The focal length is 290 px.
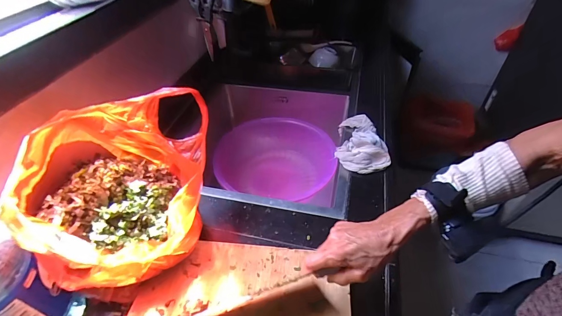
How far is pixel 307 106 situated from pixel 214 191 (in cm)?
54.7

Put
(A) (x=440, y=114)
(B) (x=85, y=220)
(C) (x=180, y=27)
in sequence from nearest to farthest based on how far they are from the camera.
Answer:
1. (B) (x=85, y=220)
2. (C) (x=180, y=27)
3. (A) (x=440, y=114)

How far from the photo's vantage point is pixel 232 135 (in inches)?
37.50

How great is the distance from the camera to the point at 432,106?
171.5 centimetres

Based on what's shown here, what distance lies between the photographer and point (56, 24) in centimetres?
75.7

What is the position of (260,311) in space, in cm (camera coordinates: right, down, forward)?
(-3.0, 22.4, 42.9)

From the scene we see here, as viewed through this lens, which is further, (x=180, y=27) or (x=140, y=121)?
(x=180, y=27)

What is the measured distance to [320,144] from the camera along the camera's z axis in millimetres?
912

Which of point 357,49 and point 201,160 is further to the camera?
point 357,49

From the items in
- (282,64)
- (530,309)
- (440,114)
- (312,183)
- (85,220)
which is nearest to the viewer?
(530,309)

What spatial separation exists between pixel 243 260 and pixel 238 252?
0.057 feet

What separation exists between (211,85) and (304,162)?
402mm

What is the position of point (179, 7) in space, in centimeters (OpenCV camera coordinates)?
(-26.0, -38.7, 75.8)

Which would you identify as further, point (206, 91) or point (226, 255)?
point (206, 91)

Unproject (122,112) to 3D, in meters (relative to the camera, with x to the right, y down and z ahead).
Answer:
(-0.259, -0.074, 0.481)

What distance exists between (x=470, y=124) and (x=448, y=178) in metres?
1.68

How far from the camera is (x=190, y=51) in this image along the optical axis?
880 millimetres

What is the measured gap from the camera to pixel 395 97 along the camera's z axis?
1.60 m

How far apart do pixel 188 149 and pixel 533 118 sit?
2.08m

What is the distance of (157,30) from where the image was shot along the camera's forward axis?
845 mm

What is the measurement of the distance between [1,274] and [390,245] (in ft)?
1.51

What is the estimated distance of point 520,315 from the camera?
0.29 meters

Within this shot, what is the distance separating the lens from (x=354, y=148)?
2.231ft
